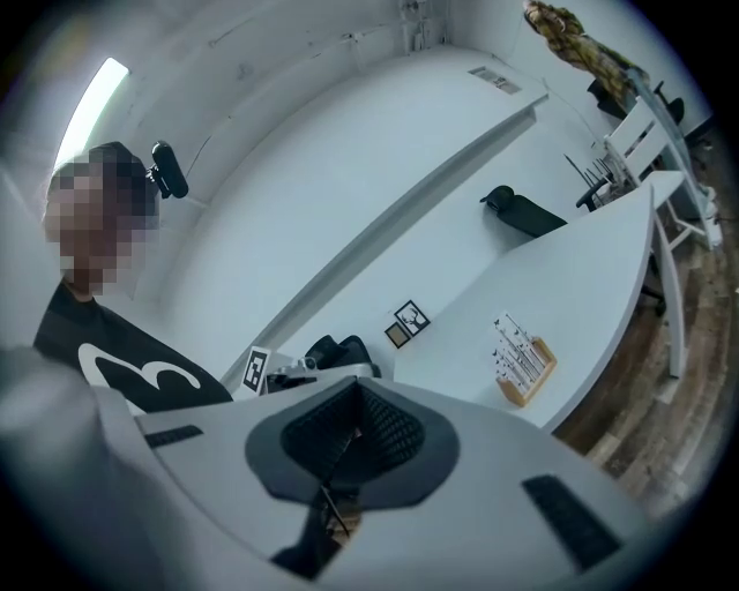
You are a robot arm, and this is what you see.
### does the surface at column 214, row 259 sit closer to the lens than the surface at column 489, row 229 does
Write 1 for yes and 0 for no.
0

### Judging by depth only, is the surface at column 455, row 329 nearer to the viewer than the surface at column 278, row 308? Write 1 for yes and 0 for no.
1

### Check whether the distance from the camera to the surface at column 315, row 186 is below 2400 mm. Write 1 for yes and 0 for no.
1

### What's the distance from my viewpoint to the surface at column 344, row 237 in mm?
1062

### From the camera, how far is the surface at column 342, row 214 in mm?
1065

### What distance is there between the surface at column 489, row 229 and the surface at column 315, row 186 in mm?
1241

